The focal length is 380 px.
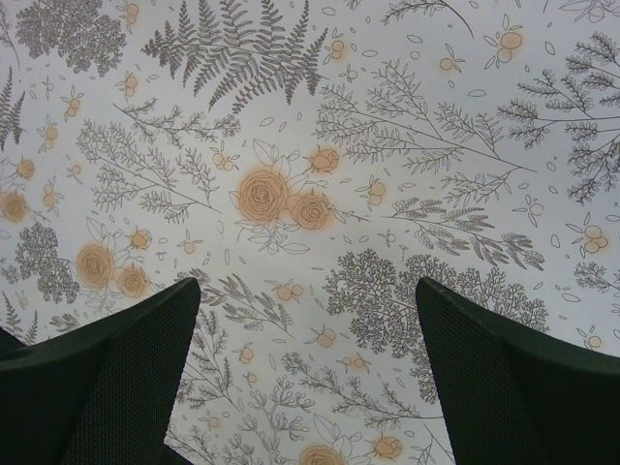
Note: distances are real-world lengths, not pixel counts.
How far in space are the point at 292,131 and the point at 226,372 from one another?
202 millimetres

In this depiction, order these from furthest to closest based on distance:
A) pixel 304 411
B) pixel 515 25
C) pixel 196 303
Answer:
pixel 304 411
pixel 515 25
pixel 196 303

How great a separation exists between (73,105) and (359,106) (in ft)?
0.842

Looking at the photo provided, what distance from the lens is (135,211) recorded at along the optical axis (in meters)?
0.327

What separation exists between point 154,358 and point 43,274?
324 mm

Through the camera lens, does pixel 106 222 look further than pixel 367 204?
Yes

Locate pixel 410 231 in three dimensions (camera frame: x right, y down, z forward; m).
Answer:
(0.072, -0.004, 0.273)

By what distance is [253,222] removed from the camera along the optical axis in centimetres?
30.1

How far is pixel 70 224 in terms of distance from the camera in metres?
0.344

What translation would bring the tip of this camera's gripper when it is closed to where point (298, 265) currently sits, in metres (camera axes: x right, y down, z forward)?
(-0.008, 0.003, 0.145)

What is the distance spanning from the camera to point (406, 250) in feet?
0.901

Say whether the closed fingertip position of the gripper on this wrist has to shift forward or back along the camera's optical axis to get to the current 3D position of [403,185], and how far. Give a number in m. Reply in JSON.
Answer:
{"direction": "forward", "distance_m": 0.123}

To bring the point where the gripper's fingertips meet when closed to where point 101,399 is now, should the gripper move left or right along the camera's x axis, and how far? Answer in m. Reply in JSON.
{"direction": "left", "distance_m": 0.043}

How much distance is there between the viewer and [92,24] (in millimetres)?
328

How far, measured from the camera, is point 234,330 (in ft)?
1.017

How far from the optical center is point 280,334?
0.301 m

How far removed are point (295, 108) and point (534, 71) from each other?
164mm

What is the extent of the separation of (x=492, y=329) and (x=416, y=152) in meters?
0.198

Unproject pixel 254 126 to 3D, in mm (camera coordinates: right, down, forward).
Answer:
(-44, -86, 297)

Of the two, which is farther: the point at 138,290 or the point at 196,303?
the point at 138,290

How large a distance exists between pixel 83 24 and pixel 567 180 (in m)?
0.405

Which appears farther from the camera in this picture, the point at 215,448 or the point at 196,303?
the point at 215,448

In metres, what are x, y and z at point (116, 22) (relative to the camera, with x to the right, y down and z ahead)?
(-0.166, -0.183, 0.322)

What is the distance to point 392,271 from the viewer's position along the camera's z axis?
0.278 metres

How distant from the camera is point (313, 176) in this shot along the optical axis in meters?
0.288

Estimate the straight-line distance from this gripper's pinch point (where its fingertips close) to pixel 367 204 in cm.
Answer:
14.4

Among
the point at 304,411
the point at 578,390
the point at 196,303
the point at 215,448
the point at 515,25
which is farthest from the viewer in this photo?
the point at 215,448
